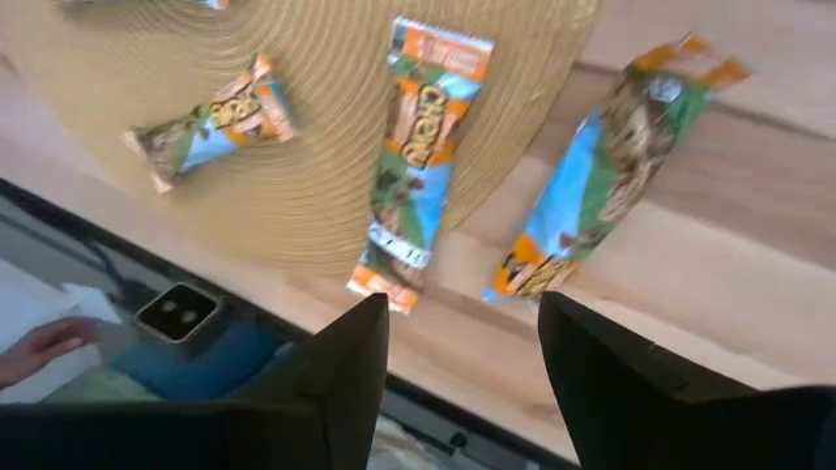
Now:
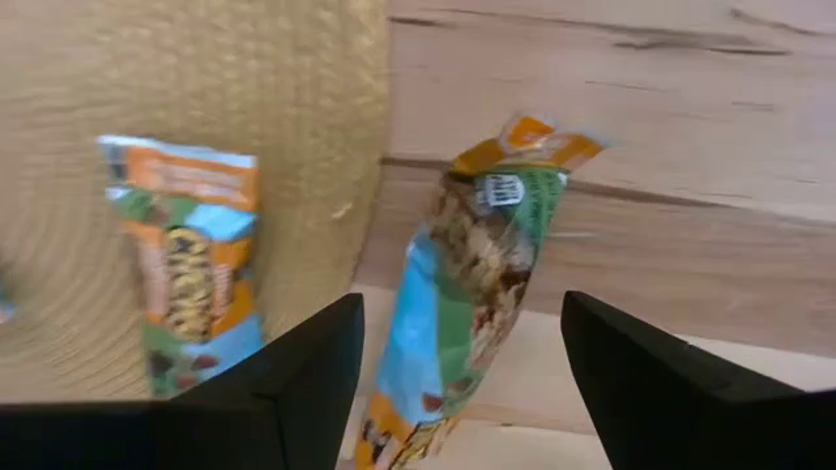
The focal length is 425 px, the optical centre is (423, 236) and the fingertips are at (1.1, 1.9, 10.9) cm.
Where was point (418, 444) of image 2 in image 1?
[544, 276]
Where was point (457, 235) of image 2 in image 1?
[623, 114]
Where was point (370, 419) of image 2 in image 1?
[512, 252]
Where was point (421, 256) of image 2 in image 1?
[588, 132]
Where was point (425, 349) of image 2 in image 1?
[571, 202]
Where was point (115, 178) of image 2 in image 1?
[393, 47]
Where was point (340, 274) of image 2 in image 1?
[517, 146]
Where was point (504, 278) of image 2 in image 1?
[647, 152]
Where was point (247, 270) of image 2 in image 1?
[461, 125]
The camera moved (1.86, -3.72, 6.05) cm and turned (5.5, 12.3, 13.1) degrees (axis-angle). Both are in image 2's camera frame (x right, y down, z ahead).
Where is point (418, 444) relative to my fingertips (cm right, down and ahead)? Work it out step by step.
Same point in image 1: (544, 276)
Lens distortion: small
Without the rotation = (544, 276) rotated by (-5.5, -12.3, -13.1) degrees = (461, 297)
Parallax in y = 297 - 444 = -147 px
Pixels from centre = 297 - 236 = 61 px
Depth = (focal length × move down - pixels from centre × move ahead) / parallax = (425 × (-3.72) - 61 × 6.05) / (-147) = (-1581 - 369.05) / (-147) = -1950.05 / (-147) = 13.3 cm
Right of the camera = (x - centre x) × depth / focal length = (418 - 423) × 13.3 / 425 = -0.2 cm
Down from the camera = (y - centre y) × depth / focal length = (444 - 236) × 13.3 / 425 = 6.5 cm
From the fingertips = (right, down, depth) - fingertips = (-0.2, 6.5, 13.3) - (1.1, 1.9, 10.9) = (-1.3, 4.6, 2.4) cm
Would closing now pinch that exact spot? no
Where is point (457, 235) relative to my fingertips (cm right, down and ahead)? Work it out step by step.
Same point in image 1: (623, 114)
Lens distortion: small
Without the rotation = (623, 114) rotated by (-5.5, -12.3, -13.1) degrees = (493, 135)
Parallax in y = 135 - 235 = -100 px
Pixels from centre = 135 - 236 = -101 px
Depth = (focal length × move down - pixels from centre × move ahead) / parallax = (425 × (-3.72) - (-101) × 6.05) / (-100) = (-1581 - (-611.05)) / (-100) = -969.95 / (-100) = 9.7 cm
Right of the camera = (x - centre x) × depth / focal length = (457 - 423) × 9.7 / 425 = 0.8 cm
Down from the camera = (y - centre y) × depth / focal length = (235 - 236) × 9.7 / 425 = 0.0 cm
From the fingertips = (right, down, depth) - fingertips = (0.8, 0.0, 9.7) - (1.1, 1.9, 10.9) = (-0.3, -1.9, -1.2) cm
Would closing now pinch that exact spot? no
